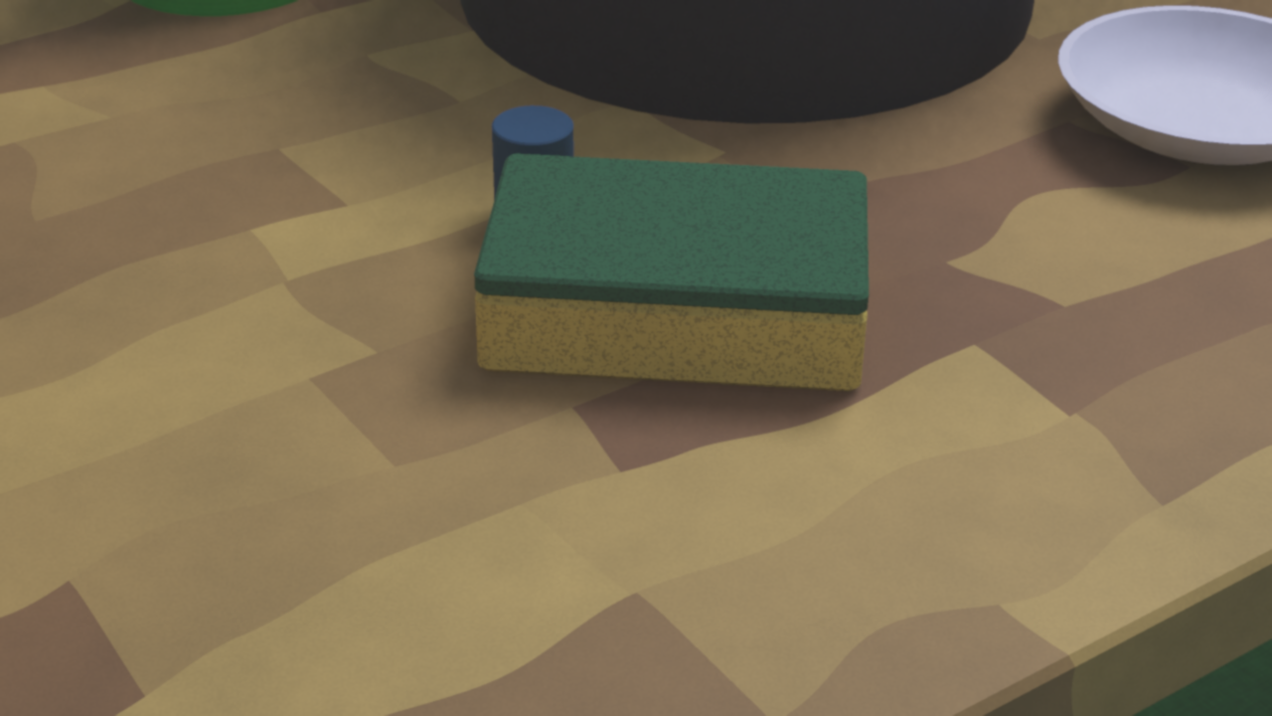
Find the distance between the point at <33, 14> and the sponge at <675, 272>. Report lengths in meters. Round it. About 0.29 meters, straight-line.
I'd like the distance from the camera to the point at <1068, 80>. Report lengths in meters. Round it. 0.61 meters.
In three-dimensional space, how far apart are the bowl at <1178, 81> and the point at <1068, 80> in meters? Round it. Estimated: 0.05 meters.
